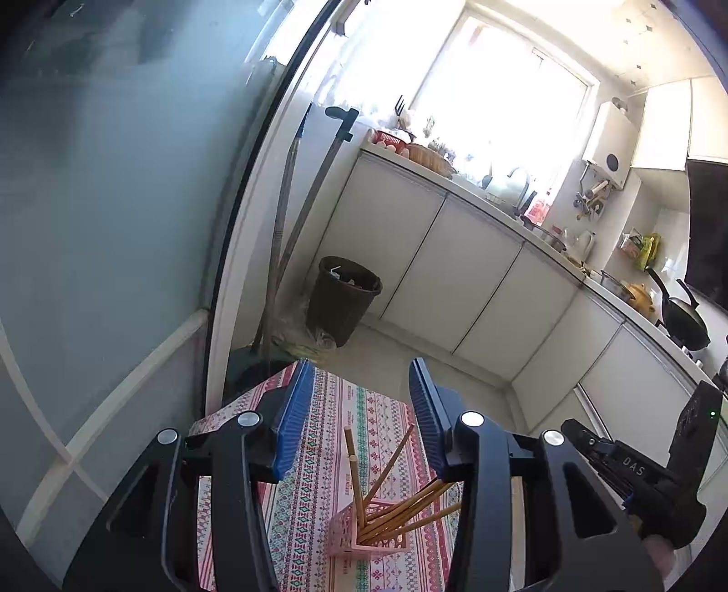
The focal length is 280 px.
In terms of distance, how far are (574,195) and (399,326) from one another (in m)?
1.442

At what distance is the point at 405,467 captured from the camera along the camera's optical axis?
451 millimetres

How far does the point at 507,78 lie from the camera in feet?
4.108

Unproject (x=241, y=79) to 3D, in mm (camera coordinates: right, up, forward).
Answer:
(-104, 185, 169)

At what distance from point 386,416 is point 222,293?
412 mm

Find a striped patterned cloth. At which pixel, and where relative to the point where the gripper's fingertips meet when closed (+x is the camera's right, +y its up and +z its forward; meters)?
(337, 410), offset (-0.052, -0.187, 0.389)

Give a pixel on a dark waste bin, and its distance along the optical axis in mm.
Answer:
(344, 296), 994 mm

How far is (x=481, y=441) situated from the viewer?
0.069m

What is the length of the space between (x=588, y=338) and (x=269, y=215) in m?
1.245

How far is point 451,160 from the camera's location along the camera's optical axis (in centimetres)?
151.8

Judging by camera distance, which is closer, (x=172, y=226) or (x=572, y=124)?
(x=172, y=226)

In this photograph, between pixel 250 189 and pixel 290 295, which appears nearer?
pixel 250 189

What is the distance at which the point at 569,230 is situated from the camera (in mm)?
1375

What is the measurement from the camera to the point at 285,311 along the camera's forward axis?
1064 millimetres

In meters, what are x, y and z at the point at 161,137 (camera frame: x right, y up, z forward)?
(-0.138, 0.109, 0.130)

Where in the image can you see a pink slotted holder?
(346, 540)

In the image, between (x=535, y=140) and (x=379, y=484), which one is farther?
(x=535, y=140)

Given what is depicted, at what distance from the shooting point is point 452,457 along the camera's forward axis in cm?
6.9

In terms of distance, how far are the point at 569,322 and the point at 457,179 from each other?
1.008 metres

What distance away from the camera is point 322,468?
1.304ft
